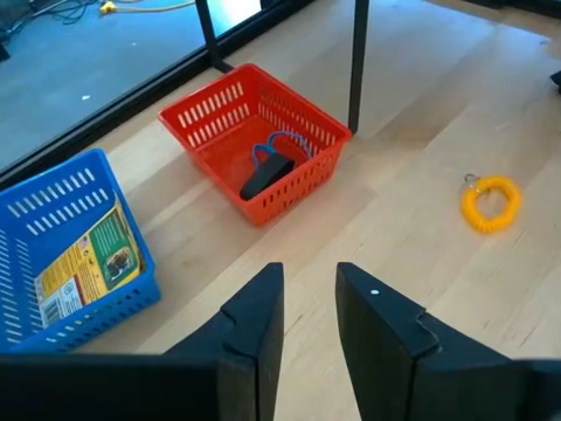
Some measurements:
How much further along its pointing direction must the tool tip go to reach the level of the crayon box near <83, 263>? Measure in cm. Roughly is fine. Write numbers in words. Seventeen centimetres.
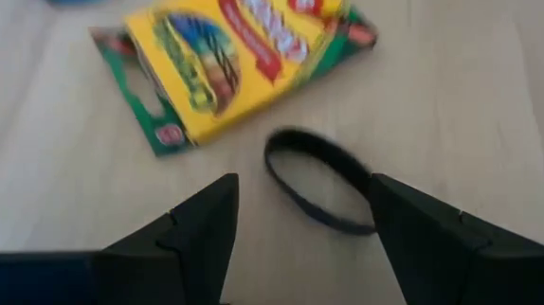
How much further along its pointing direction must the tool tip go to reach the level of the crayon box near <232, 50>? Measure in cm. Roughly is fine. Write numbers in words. Five centimetres.
